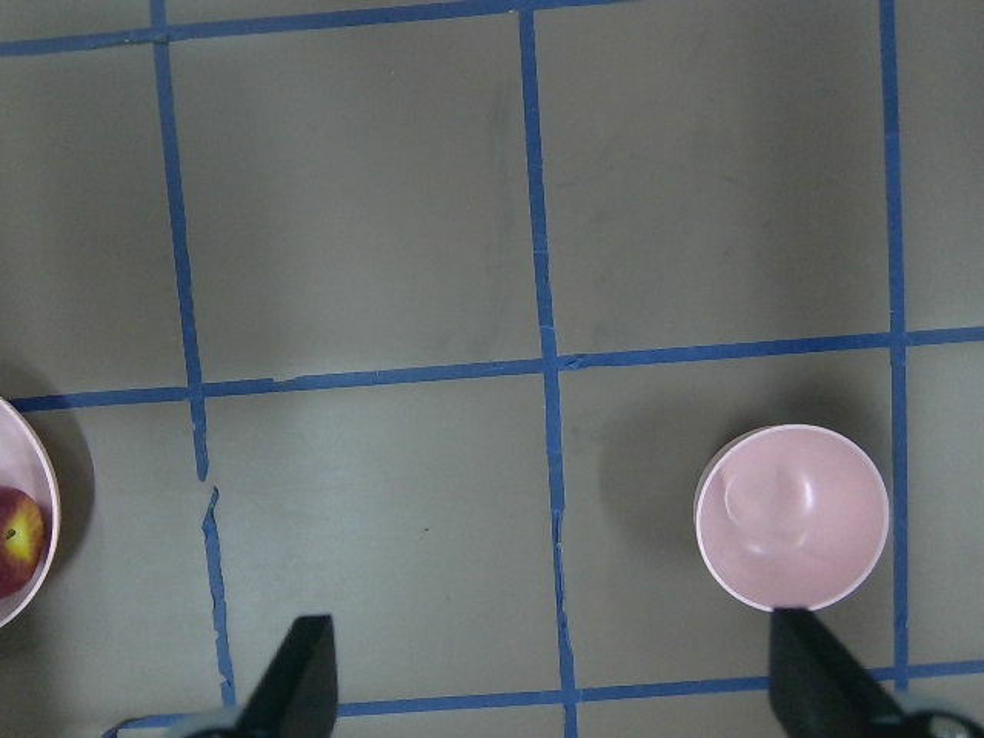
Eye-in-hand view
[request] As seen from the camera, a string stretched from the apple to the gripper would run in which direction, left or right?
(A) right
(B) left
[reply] A
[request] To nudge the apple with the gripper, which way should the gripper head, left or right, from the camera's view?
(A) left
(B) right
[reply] A
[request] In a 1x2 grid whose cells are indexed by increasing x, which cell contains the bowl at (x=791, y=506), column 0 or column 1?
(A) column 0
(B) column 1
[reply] B
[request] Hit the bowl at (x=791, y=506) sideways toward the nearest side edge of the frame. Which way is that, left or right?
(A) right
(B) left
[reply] A
